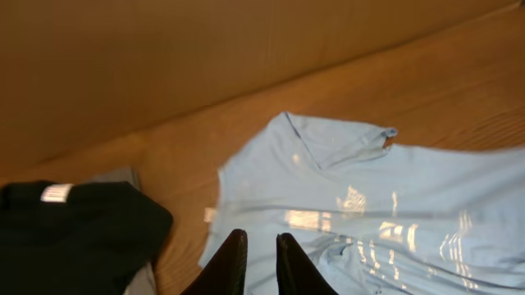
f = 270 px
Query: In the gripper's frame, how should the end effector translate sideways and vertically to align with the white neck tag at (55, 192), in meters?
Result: Go 0.296 meters left and 0.151 meters down.
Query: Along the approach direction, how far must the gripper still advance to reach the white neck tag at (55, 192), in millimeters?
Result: Looks like 238 millimeters.
